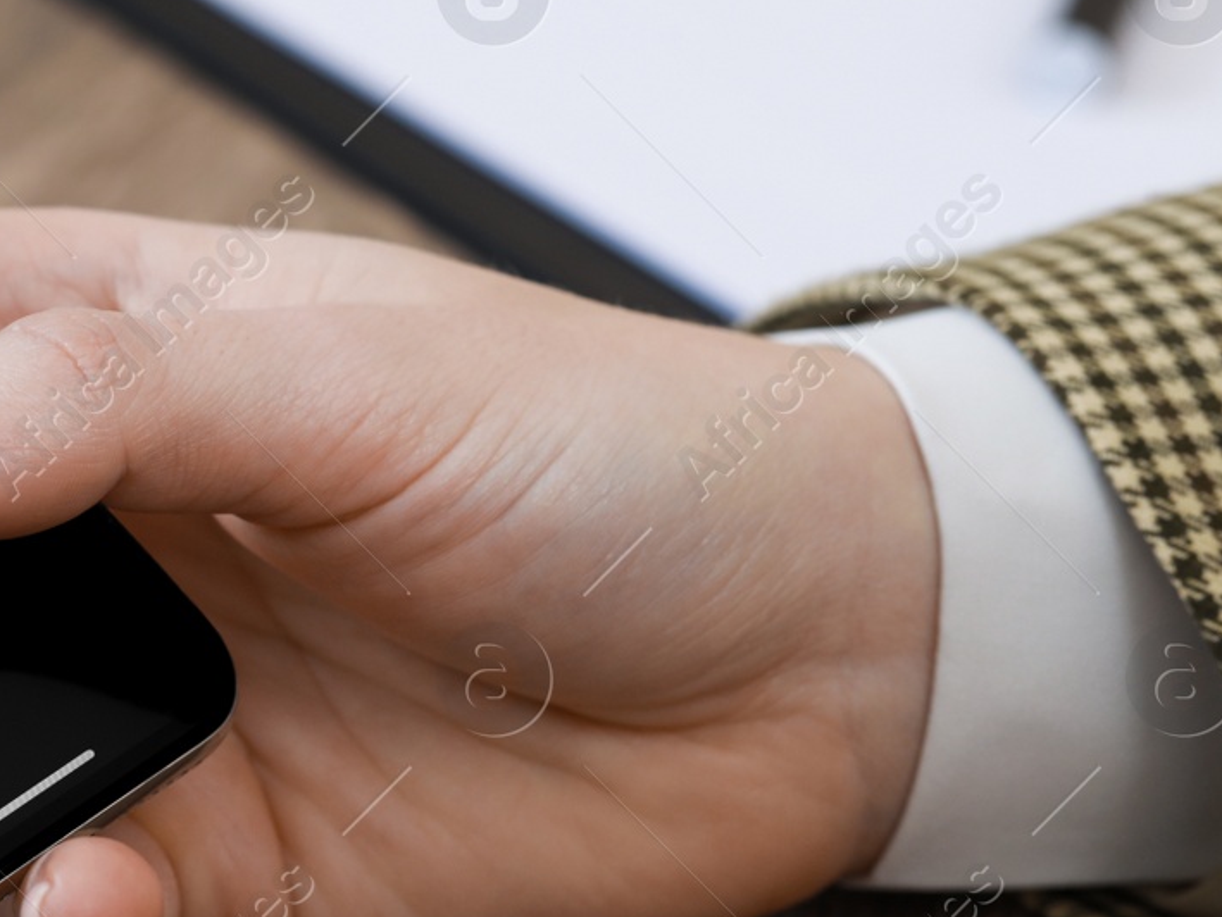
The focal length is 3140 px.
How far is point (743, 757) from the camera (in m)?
0.338
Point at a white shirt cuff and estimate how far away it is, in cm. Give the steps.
Location: (1047, 647)
Edges: (943, 311), (1119, 883)
Size in pixels = sqrt((1119 - 943)^2 + (883 - 311)^2) = 598 px
Physical size: about 6.4 cm
Distance = focal length * physical size / size in pixels = 3140 * 6.4 / 598 = 33.6 cm
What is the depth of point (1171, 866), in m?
0.335
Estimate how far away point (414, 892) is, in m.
0.321
